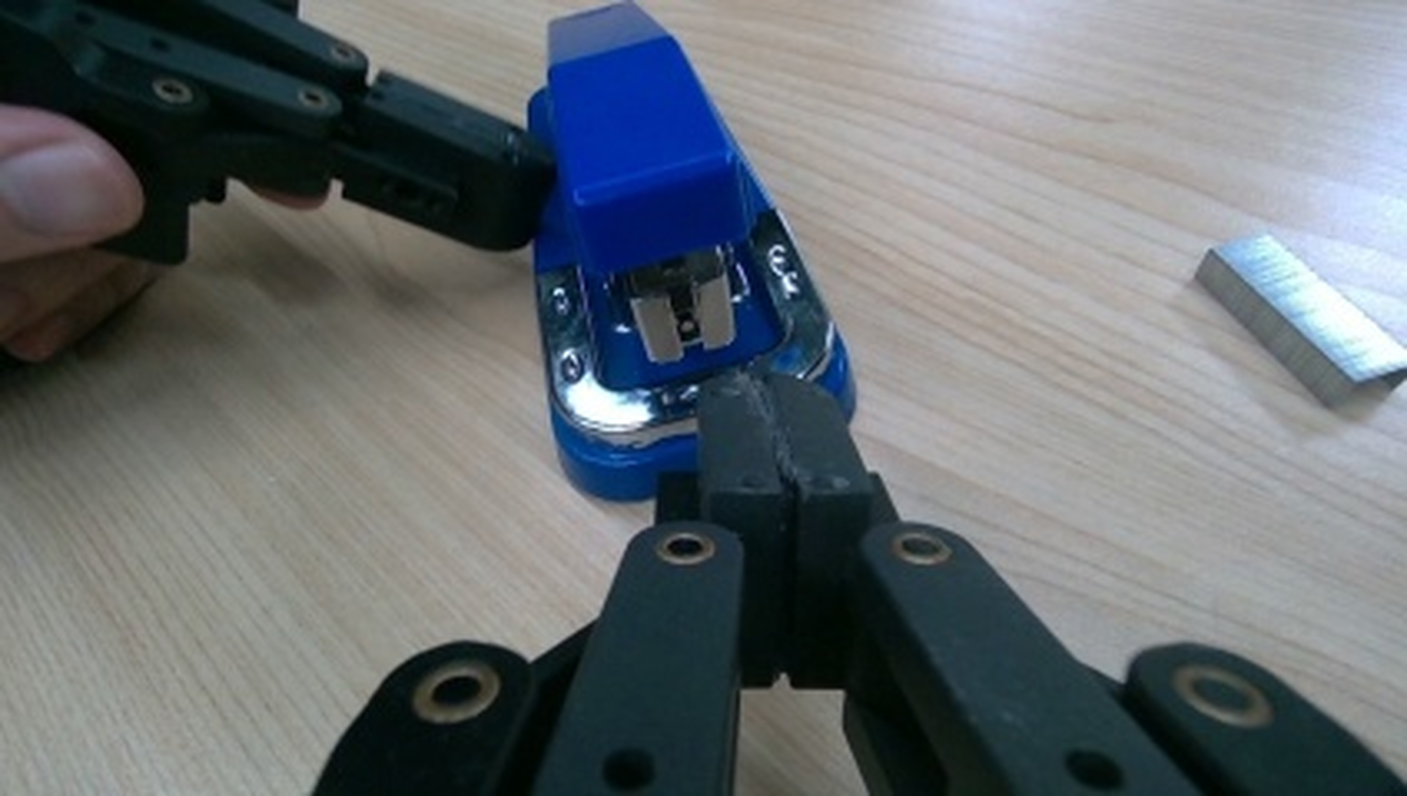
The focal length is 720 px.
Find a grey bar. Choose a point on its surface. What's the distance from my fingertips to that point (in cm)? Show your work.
Where the fingertips would meet: pixel (759, 439), depth ≈ 11.2 cm
Grey bar: pixel (1305, 316), depth ≈ 12.9 cm
Ahead = object depth − fingertip depth = 12.9 − 11.2 = 1.7 cm
Right of the fingertips ≈ 10.0 cm
Down from the fingertips ≈ -2.1 cm
Distance = √(ahead² + right² + down²) = √(1.7² + 10.0² + (-2.1)²) = 10.4 cm
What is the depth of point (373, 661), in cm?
12.3
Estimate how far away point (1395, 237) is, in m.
0.15
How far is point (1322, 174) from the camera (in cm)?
16.0
